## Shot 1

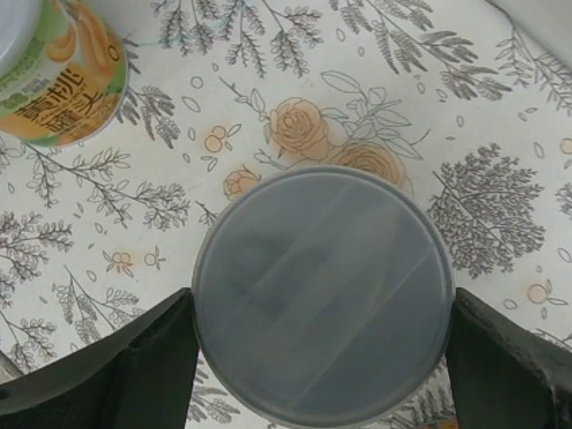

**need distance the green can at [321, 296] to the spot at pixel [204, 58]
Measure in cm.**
It comes to 17.3 centimeters.

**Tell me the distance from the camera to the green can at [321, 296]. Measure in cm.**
Looks like 13.4 centimeters.

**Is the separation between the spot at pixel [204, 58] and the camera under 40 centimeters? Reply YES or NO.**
YES

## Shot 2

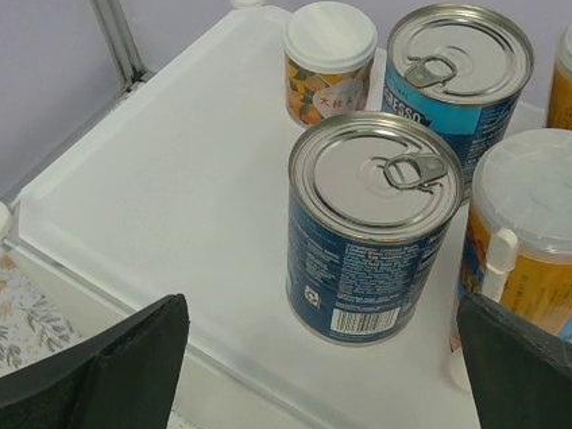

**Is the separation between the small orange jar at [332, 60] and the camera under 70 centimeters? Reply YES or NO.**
YES

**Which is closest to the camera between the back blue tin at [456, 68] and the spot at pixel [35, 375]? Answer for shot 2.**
It's the spot at pixel [35, 375].

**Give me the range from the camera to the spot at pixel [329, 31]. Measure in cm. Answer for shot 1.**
The camera is 26.2 centimeters from the spot at pixel [329, 31].

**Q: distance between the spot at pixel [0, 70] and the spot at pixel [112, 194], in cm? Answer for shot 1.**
Around 8.6 centimeters.

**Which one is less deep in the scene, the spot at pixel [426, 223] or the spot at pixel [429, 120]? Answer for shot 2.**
That's the spot at pixel [426, 223].

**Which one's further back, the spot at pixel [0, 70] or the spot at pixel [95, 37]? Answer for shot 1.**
The spot at pixel [95, 37] is the more distant one.

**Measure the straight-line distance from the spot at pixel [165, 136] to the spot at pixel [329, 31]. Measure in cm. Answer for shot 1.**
Around 9.6 centimeters, point to point.

